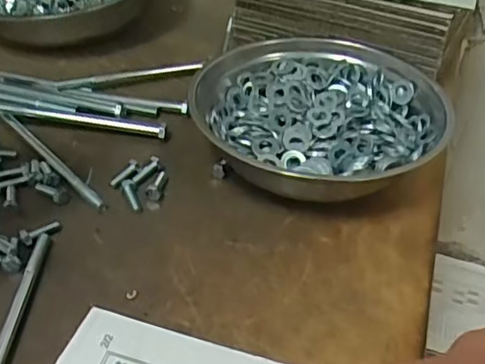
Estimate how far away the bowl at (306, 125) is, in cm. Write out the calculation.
Endpoints: (189, 113), (453, 113)
Physical size ≈ 23.7 cm
Apparent size = 453 − 189 = 264 px
Focal length ≈ 570 px
Distance = focal length × physical size ÷ apparent size = 570 × 23.7 ÷ 264 = 51.2 cm
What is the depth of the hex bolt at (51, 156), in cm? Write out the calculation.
Endpoints: (3, 112), (103, 209)
Physical size ≈ 12.3 cm
Apparent size = √((103 − 3)² + (209 − 112)²) = 139 px
Distance = focal length × physical size ÷ apparent size = 570 × 12.3 ÷ 139 = 50.4 cm
